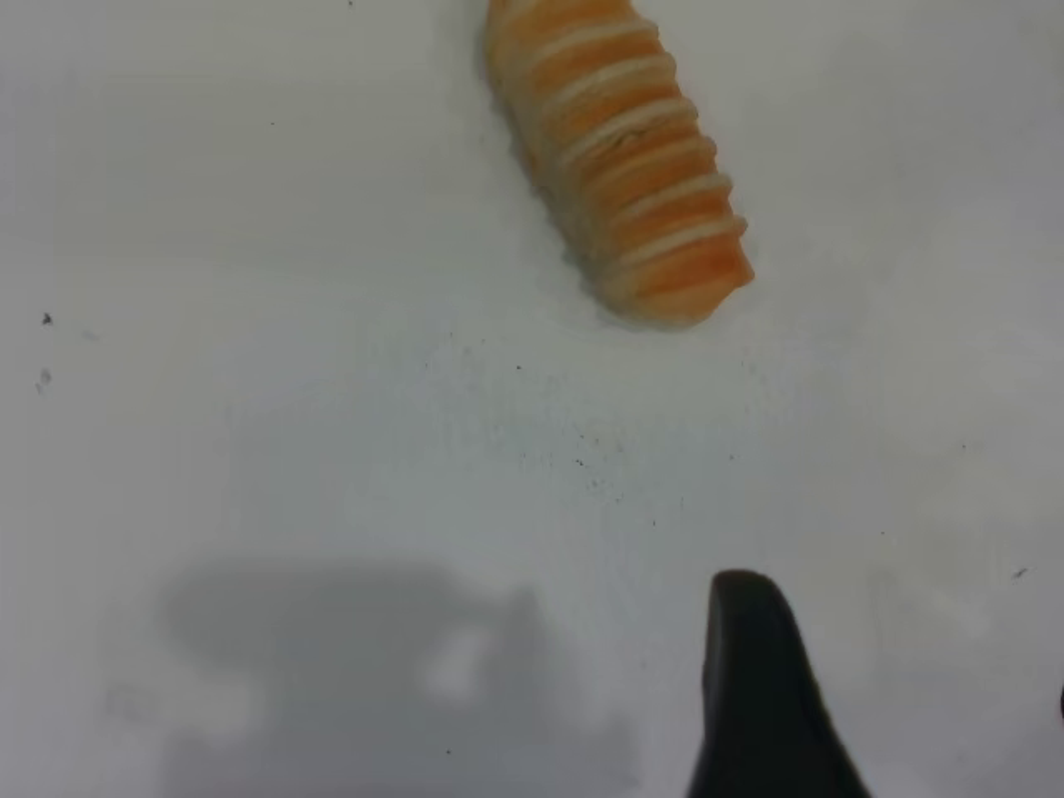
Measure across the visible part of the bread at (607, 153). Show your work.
True size ~ 6.3 cm
Edge pixels: (539, 187), (695, 111)
Size in the image = sqrt((695 - 539)**2 + (187 - 111)**2) = 174 px
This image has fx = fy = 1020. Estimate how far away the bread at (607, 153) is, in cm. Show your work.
Distance = focal length * true size / size in the image = 1020 * 6.3 / 174 = 36.9 cm
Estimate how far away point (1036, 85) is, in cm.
44.4
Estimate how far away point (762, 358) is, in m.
0.399
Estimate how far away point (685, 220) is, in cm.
35.8
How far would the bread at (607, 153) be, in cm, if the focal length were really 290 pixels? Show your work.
Distance = focal length * true size / size in the image = 290 * 6.3 / 174 = 10.5 cm
